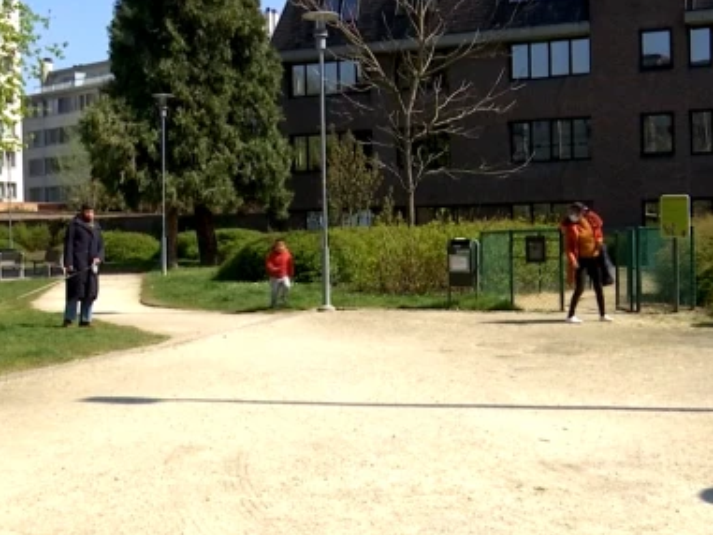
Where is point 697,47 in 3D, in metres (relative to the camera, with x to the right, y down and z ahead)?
(11.95, -7.72, 36.69)

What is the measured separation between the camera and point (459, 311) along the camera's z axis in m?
18.2

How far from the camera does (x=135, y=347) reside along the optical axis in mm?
14400

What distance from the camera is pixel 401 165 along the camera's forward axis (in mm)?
40917

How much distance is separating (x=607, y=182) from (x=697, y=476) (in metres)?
32.6

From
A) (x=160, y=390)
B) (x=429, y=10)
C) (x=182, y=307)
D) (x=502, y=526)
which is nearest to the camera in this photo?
(x=502, y=526)

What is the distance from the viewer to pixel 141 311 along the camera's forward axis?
2034cm

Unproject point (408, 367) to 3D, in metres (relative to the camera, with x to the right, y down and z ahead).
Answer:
(0.58, 1.10, 11.68)

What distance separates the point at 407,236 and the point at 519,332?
21.7ft

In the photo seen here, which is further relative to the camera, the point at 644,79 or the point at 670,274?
the point at 644,79

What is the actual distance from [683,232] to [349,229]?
7990mm

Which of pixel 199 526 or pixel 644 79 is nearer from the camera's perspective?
pixel 199 526

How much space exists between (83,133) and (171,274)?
300 inches

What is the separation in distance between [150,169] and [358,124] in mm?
9678

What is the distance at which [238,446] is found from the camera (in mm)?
7813

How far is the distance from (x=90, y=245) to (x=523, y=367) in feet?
25.2

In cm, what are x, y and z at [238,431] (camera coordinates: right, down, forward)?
(-92, 128, 835)

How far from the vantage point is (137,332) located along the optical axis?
15959 millimetres

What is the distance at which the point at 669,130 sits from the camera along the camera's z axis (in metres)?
37.2

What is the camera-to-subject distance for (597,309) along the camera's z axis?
56.5ft

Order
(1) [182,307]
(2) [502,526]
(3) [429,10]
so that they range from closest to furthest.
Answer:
(2) [502,526], (1) [182,307], (3) [429,10]

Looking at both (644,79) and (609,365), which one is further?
(644,79)

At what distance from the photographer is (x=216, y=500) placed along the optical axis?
639 centimetres
